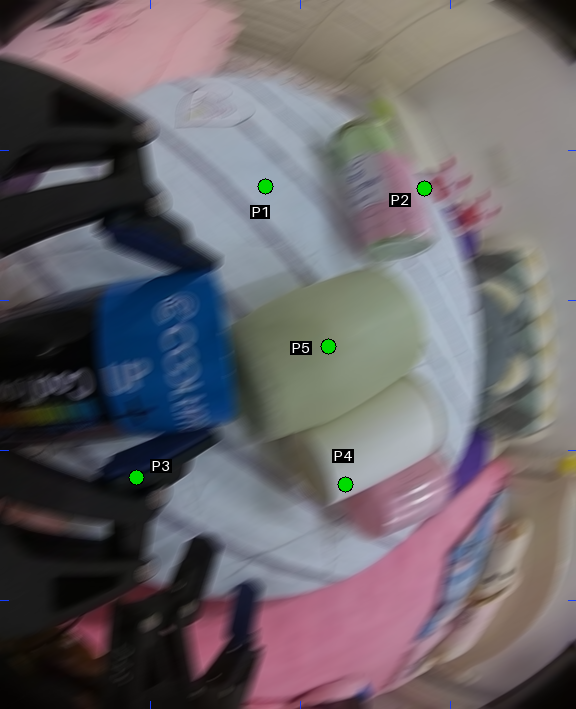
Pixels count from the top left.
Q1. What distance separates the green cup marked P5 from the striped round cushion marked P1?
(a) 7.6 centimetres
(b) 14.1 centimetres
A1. b

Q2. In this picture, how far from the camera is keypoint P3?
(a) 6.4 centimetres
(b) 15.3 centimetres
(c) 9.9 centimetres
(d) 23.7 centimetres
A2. a

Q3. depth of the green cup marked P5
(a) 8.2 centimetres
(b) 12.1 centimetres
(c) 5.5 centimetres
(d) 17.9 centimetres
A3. b

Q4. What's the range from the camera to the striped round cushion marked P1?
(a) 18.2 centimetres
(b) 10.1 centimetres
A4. a

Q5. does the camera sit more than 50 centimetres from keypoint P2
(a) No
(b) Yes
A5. a

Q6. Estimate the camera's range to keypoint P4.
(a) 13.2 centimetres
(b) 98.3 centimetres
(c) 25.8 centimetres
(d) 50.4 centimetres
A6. a

